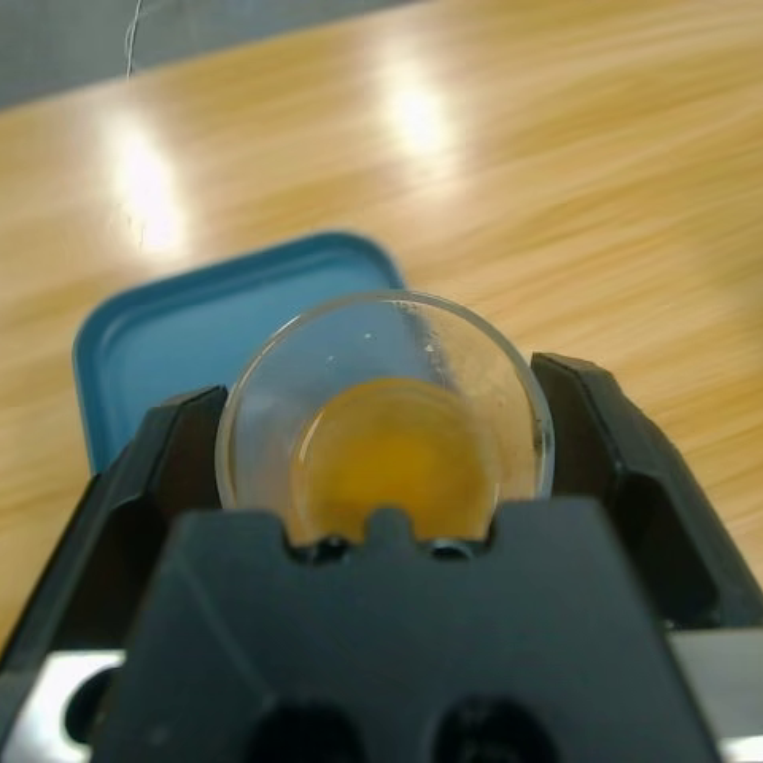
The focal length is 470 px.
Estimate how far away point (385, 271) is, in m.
0.255
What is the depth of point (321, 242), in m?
0.258
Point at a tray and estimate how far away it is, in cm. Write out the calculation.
Location: (166, 340)
Edges: (79, 400), (351, 234)
Span in the image = √((351 - 79)² + (400 - 234)²) = 319 px
Physical span ≈ 16.4 cm
Depth = focal length · physical span / span in the image = 470 · 16.4 / 319 = 24.2 cm
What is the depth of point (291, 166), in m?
0.283
